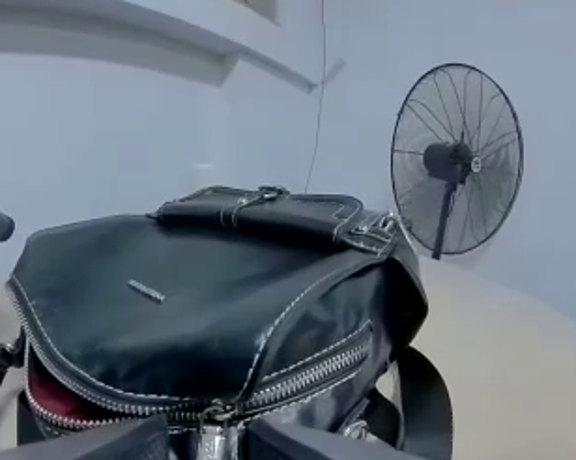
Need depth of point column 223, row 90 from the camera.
1.22 m
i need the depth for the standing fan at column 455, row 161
1.21 m
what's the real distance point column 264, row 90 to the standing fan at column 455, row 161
0.91 m
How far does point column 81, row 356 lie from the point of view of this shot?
0.09 m
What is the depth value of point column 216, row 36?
1.03 m
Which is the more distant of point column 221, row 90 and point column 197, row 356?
Point column 221, row 90
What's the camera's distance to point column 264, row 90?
1.38 m
